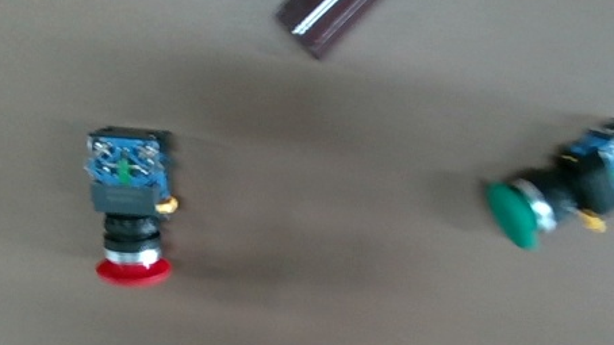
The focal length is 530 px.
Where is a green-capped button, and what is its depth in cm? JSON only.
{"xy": [580, 184], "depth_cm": 25.8}
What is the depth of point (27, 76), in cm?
26.2
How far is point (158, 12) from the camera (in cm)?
25.0
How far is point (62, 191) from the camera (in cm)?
28.5
